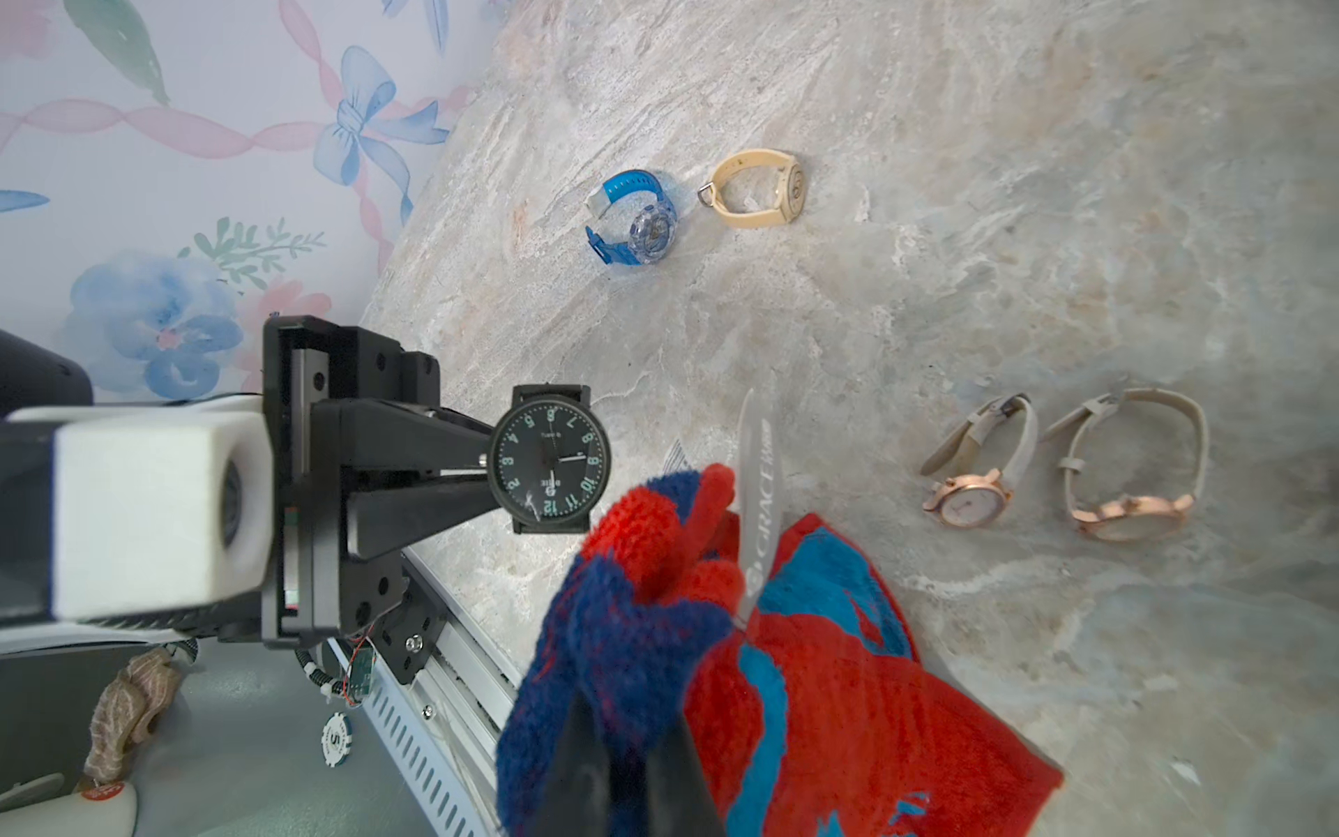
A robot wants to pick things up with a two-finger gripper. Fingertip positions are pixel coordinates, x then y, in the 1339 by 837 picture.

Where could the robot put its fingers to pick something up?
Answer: [[723, 240], [789, 149]]

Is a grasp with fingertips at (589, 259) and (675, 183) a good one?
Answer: Yes

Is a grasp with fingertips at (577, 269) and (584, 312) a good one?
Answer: No

